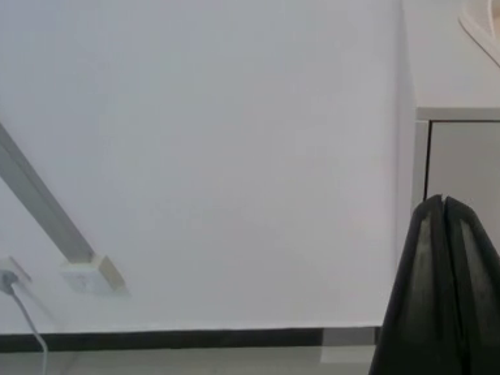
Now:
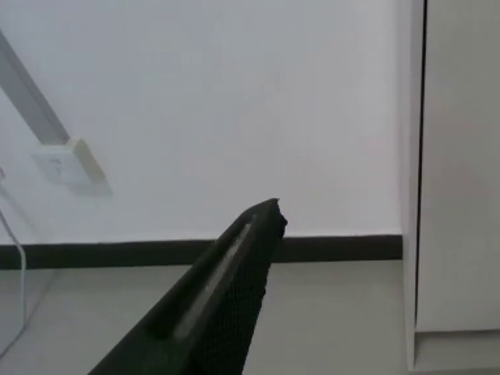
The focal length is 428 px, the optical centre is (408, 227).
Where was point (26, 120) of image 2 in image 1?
[57, 246]
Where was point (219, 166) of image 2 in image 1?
[230, 275]
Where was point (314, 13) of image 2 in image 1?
[321, 169]
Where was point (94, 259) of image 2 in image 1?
[110, 344]
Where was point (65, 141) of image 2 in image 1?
[91, 258]
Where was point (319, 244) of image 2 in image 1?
[319, 331]
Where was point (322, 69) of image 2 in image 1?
[327, 208]
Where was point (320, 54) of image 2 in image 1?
[326, 197]
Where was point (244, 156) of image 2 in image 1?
[253, 269]
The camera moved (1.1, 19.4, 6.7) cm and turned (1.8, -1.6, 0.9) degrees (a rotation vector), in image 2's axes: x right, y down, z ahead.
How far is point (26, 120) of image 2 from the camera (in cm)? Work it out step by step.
Match in image 1: (57, 246)
Lens distortion: small
Corrected for the turn = (57, 246) rotated by (-1.8, 1.6, -0.9) degrees = (76, 264)
Shift in y = 264 - 120 = 144 px
Pixels from centre = 264 - 227 = 37 px
Depth = (focal length * move down - pixels from centre * move ahead) / shift = (428 * 19.4 - 37 * 6.7) / 144 = (8303.2 - 247.9) / 144 = 8055.3 / 144 = 55.9 cm
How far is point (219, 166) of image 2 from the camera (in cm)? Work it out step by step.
Match in image 1: (230, 275)
Lens distortion: small
Corrected for the turn = (230, 275) rotated by (-1.8, 1.6, -0.9) degrees = (244, 291)
Shift in y = 291 - 166 = 125 px
Pixels from centre = 291 - 227 = 64 px
Depth = (focal length * move down - pixels from centre * move ahead) / shift = (428 * 19.4 - 64 * 6.7) / 125 = (8303.2 - 428.8) / 125 = 7874.4 / 125 = 63.0 cm
